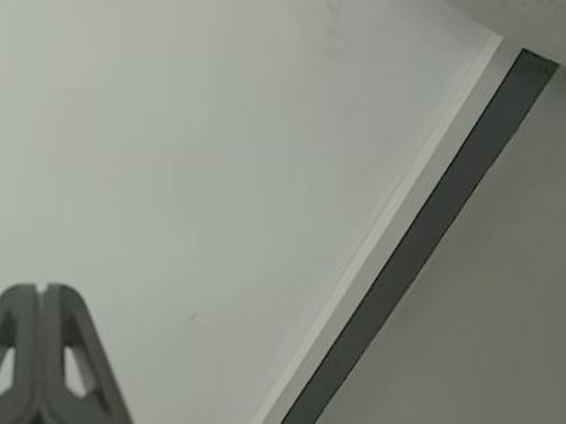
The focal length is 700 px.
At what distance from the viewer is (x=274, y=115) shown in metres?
0.61

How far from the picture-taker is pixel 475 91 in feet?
2.19

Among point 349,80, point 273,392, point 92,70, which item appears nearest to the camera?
point 92,70

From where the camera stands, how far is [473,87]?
66.6cm

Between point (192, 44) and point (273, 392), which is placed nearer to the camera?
point (192, 44)

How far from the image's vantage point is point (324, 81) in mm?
618

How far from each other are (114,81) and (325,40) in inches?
6.76

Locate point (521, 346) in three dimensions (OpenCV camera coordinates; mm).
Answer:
(187, 112, 646)

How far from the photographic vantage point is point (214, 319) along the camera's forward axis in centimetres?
68.8

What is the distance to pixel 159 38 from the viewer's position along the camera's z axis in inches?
21.55

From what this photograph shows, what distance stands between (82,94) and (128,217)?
0.392 ft

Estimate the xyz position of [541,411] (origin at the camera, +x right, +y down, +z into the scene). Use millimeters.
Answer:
(193, 157, 614)

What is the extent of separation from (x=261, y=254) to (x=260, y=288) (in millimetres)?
37

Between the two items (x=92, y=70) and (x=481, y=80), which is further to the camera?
(x=481, y=80)

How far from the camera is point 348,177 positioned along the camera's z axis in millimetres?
668

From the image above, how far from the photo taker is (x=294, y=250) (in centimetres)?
68.3

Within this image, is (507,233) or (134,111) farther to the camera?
(507,233)

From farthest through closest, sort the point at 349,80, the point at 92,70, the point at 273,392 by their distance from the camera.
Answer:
the point at 273,392 → the point at 349,80 → the point at 92,70

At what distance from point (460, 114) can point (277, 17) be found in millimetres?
190

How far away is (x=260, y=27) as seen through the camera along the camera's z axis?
57.5 centimetres

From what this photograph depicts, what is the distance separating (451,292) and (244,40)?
0.32 meters

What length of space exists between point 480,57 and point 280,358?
1.072 feet

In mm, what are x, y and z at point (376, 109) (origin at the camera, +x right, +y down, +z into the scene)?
(73, -85, 648)
